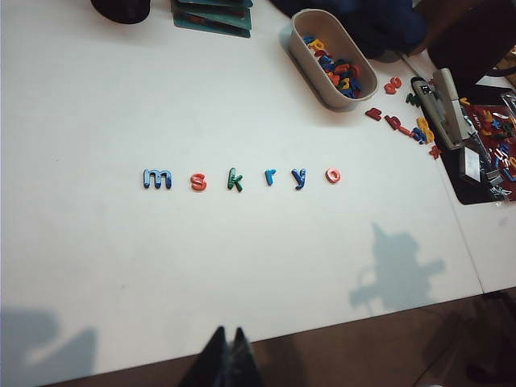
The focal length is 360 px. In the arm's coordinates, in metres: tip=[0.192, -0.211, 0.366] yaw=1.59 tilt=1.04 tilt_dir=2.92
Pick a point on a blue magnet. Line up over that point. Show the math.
Blue magnet: at (153, 172)
Where the gripper would land: (125, 375)
Gap right in the image ≈ -0.012 m, ignoring height (the point only appears right of the landing spot because of the viewpoint)
Gap up in the image ≈ 0.232 m
Image right, in the arm's axes = (cos(yaw), sin(yaw)) = (cos(1.59), sin(1.59)) = (-0.019, 1.000)
Image up, in the arm's axes = (-sin(yaw), cos(yaw)) = (-1.000, -0.019)
Move = gap right × image right + gap up × image up = -0.012 × (-0.019, 1.000) + 0.232 × (-1.000, -0.019) = (-0.232, -0.016) m
New position = tip + move = (0.192, -0.211) + (-0.232, -0.016) = (-0.040, -0.227) m
Distance to move = √((-0.232)² + (-0.016)²) = 0.233 m
Already lined up (within 0.02 m)? 0.233 ≥ 0.02, so no
